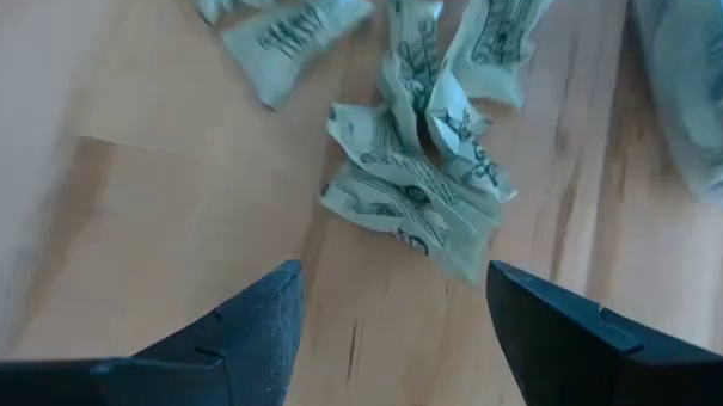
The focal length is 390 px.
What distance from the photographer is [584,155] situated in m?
0.137

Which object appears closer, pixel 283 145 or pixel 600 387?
pixel 600 387

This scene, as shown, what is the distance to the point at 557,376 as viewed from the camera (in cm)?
7.3

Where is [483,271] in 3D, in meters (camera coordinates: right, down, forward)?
(0.041, 0.023, 0.129)

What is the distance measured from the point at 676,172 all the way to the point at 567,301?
9.8 cm

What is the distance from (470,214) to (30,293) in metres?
0.143

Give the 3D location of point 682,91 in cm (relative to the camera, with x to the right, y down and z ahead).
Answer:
(10.8, -3.8, 13.0)

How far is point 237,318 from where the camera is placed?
2.80 inches

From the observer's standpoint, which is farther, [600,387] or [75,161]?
[75,161]

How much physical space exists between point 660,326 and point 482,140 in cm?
8.7

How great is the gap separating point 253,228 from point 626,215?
0.422 feet

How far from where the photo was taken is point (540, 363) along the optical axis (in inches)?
3.11

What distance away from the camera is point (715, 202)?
5.38 inches

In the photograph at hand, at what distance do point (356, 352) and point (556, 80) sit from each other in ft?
0.391

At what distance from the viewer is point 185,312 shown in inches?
4.82

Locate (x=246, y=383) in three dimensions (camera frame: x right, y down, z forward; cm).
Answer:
(-2.0, 3.1, 6.6)

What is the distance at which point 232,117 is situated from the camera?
133 mm

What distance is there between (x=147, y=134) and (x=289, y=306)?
0.084m

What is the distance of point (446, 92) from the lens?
0.409 ft

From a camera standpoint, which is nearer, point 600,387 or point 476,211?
point 600,387

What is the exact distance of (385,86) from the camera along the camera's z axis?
5.00 inches
